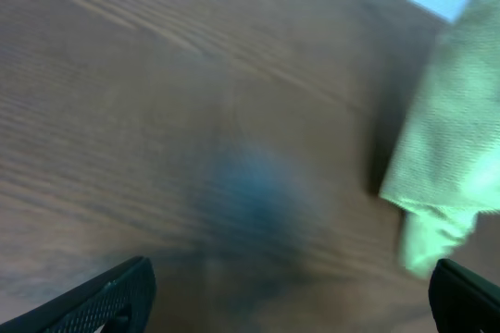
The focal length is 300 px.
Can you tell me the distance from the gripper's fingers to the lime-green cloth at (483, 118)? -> Estimated at 0.183 m.
